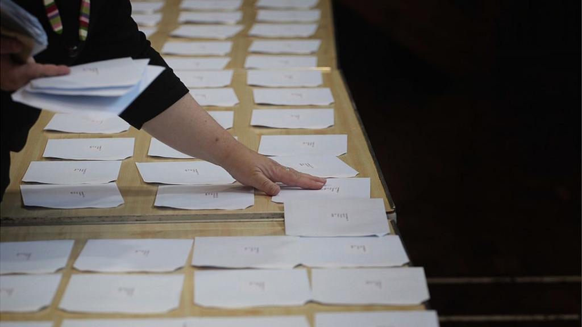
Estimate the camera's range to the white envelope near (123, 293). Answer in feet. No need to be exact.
6ft
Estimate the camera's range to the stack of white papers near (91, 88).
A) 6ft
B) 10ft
A)
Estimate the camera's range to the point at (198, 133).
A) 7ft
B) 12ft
A)
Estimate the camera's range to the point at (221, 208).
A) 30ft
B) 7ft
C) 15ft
B)
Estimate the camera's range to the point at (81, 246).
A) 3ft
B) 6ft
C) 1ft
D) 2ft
B)
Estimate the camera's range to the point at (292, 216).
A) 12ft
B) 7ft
B)
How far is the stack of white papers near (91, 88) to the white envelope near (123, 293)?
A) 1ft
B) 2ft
A)
